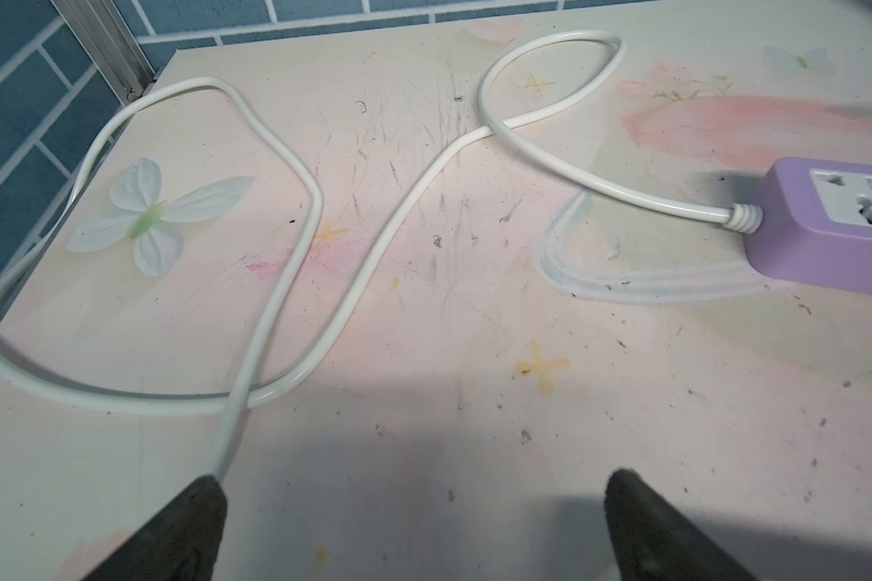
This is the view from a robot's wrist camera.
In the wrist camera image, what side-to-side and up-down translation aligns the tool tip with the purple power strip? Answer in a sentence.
I'd say 0.193 m right and 0.012 m up.
